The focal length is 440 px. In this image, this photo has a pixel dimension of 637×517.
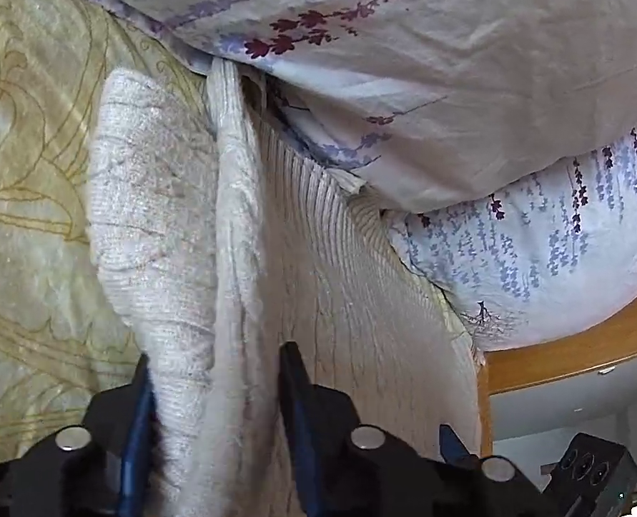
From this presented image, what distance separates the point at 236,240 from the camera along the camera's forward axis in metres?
0.12

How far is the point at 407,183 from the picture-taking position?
259 millimetres

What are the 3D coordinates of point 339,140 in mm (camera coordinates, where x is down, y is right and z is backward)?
(-60, 12, -221)

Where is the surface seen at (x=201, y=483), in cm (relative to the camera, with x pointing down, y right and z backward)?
(4.9, -2.3, -8.3)

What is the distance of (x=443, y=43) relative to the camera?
5.57 inches

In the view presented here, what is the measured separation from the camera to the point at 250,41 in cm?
14.9

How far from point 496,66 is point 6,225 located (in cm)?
17.9

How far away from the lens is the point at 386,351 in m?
0.27

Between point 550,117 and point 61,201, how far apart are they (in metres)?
0.23

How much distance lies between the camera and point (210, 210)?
128 millimetres

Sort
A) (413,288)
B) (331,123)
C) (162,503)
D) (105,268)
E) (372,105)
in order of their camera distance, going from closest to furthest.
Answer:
(162,503)
(105,268)
(372,105)
(331,123)
(413,288)

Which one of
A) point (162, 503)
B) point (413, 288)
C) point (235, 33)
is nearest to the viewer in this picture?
point (162, 503)

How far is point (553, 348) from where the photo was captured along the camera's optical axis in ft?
5.58

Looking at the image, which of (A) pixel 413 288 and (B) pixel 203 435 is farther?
(A) pixel 413 288

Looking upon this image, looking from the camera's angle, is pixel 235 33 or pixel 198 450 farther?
pixel 235 33

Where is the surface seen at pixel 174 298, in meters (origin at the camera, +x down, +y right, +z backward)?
(0.010, -0.036, -0.106)

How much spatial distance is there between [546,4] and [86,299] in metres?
0.18

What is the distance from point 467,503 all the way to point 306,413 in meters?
0.04

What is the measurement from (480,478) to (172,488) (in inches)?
2.59

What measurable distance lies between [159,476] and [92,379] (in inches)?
1.34

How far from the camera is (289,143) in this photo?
0.22m

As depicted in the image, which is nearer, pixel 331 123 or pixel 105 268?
pixel 105 268

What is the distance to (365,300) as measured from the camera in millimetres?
260
